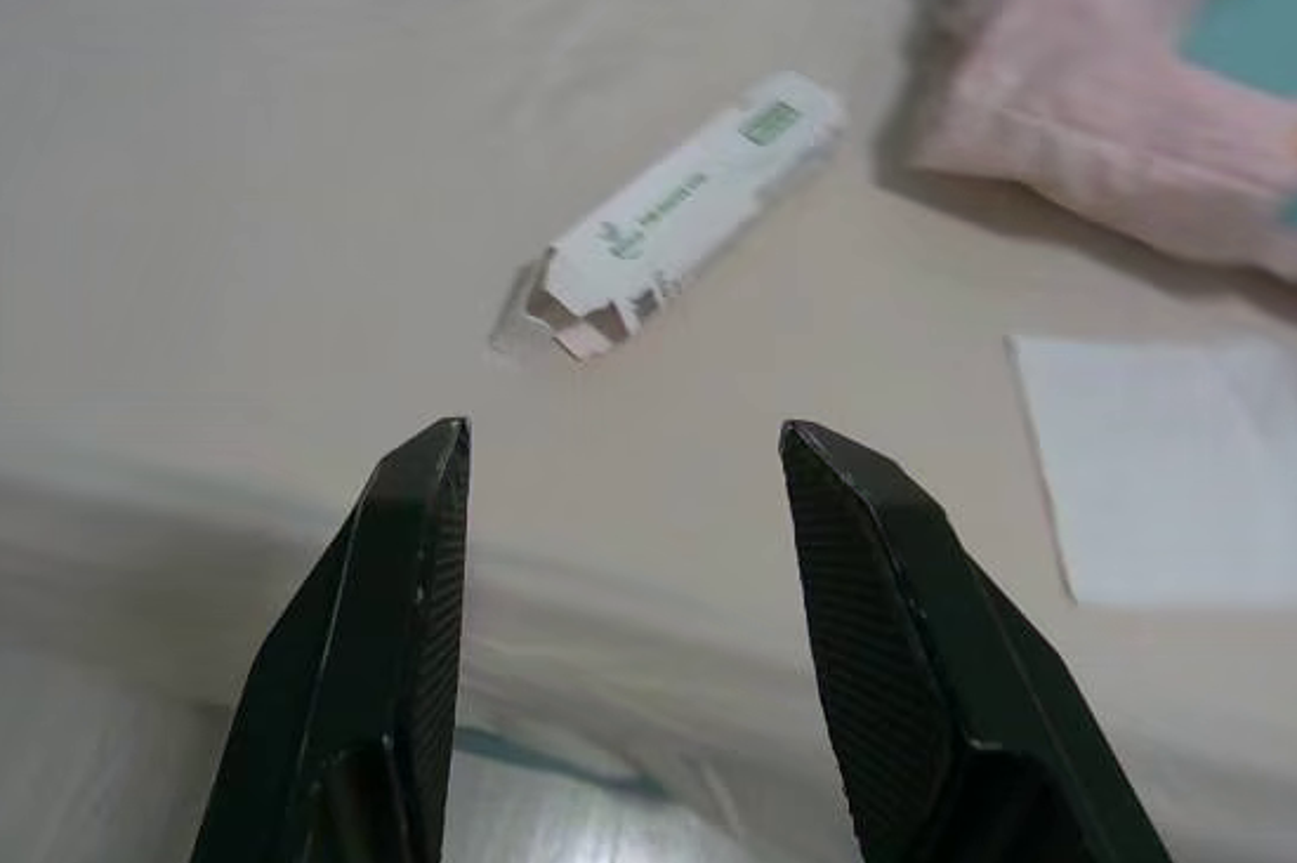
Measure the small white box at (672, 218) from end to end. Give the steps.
True size ≈ 16.2 cm
Edge pixels: (525, 351), (820, 86)
Size in the image = √((820 − 525)² + (351 − 86)²) = 397 px
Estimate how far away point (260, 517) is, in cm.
33.7
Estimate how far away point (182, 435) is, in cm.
34.8
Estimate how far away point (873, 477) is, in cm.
9.4
